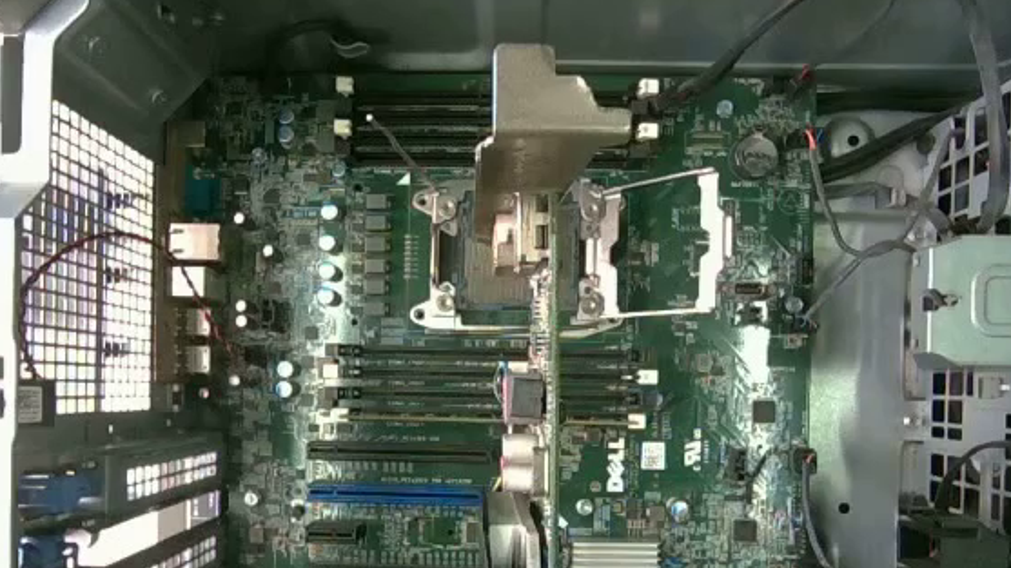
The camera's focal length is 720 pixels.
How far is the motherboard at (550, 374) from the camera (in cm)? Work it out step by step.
Real span ~ 28.1 cm
Opposite edges: (230, 376), (807, 374)
Span in pixels = sqrt((807 - 230)**2 + (376 - 374)**2) = 577 px
Distance = focal length * real span / span in pixels = 720 * 28.1 / 577 = 35.1 cm
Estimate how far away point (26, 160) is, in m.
0.22
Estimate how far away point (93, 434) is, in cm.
27.2
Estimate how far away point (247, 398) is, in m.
0.35
